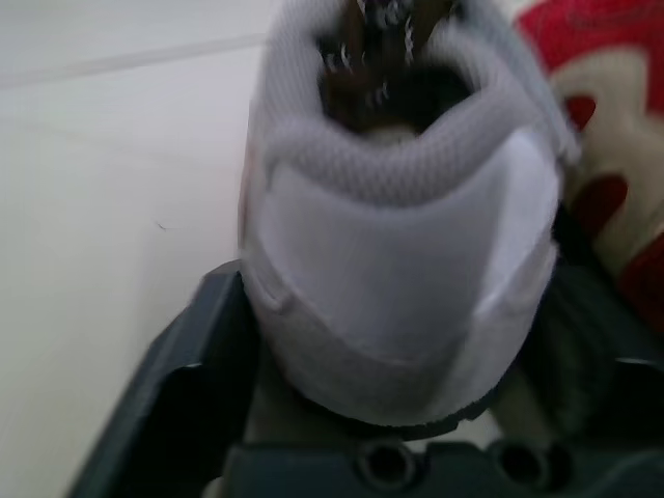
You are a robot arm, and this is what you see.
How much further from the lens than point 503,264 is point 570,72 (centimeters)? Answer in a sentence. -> The front-to-back separation from point 503,264 back to point 570,72 is 2.4 centimeters.
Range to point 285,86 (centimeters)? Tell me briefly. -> The depth at point 285,86 is 6.3 centimeters.
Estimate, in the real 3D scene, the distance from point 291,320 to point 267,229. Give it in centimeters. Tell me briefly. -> distance from point 291,320 to point 267,229 is roughly 1.4 centimeters
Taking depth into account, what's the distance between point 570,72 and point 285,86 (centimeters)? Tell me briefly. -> Going straight from point 570,72 to point 285,86 covers 6.0 centimeters.
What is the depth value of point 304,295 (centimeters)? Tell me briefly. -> Point 304,295 appears at a camera distance of 5.9 centimeters.
